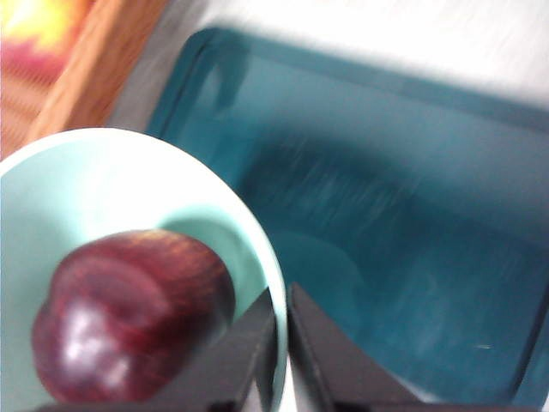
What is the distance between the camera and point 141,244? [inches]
Around 4.7 inches

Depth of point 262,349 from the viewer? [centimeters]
Around 8.7 centimeters

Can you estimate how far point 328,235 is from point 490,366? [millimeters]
Around 102 millimeters

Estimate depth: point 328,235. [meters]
Around 0.223 meters

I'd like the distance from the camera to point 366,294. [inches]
Around 8.3 inches

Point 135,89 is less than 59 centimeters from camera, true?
Yes

